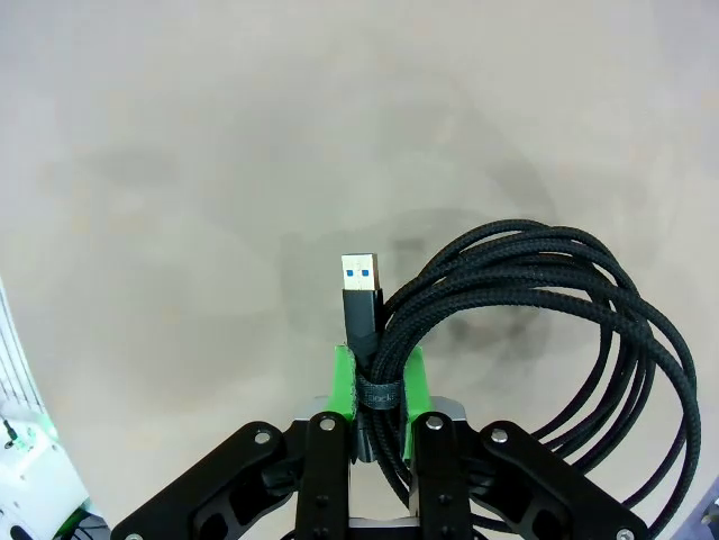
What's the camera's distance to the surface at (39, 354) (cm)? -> 22.1
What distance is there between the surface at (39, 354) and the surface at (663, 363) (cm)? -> 34.5
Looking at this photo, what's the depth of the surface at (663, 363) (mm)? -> 100
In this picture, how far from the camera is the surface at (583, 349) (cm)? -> 19.1
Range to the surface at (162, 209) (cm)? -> 17.9
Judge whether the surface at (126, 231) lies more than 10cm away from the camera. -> yes
